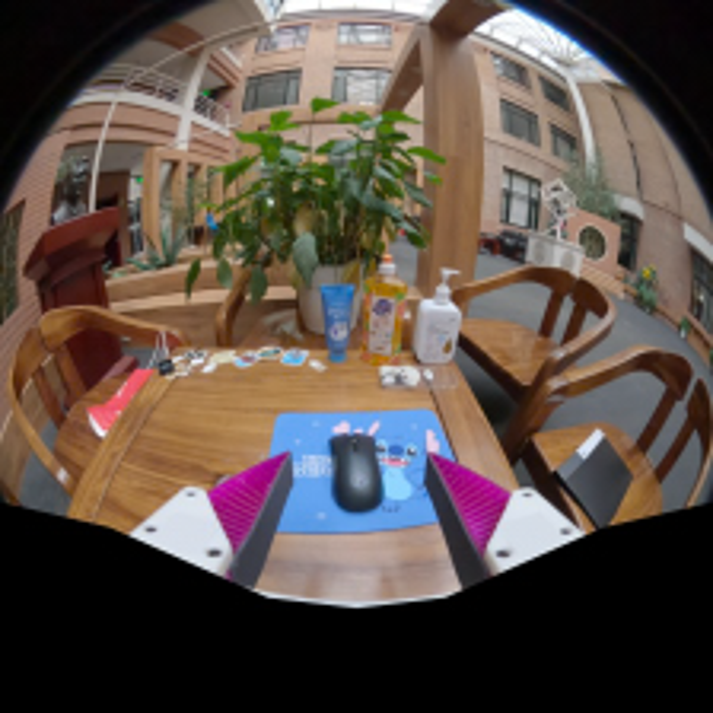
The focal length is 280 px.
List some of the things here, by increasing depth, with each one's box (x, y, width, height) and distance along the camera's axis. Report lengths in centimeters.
black computer mouse: [331, 433, 51, 79]; 30.0 cm
blue mouse pad: [271, 411, 181, 124]; 40.3 cm
orange liquid bottle: [360, 255, 47, 111]; 51.2 cm
blue tube: [321, 283, 32, 80]; 52.4 cm
white pump bottle: [414, 267, 48, 96]; 53.7 cm
sticker: [232, 350, 26, 19]; 58.5 cm
sticker: [280, 350, 29, 16]; 59.2 cm
wooden chair: [216, 267, 35, 80]; 90.9 cm
wooden chair: [452, 264, 166, 140]; 94.7 cm

